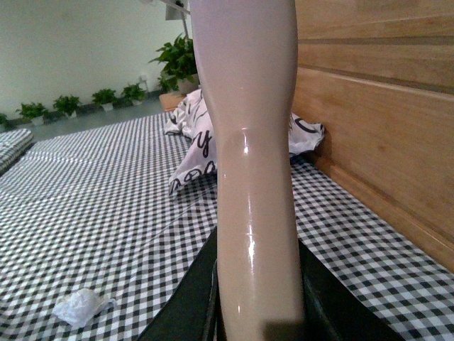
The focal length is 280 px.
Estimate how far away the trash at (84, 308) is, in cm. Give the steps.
True size ≈ 5.3 cm
Edges: (75, 292), (92, 321)
Size in the image = √((92 − 75)² + (321 − 292)²) = 34 px
Depth = focal length × true size ÷ size in the image = 280 × 5.3 ÷ 34 = 43.6 cm
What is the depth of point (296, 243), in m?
0.078
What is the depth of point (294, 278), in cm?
7.3
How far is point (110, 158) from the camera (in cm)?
106.2
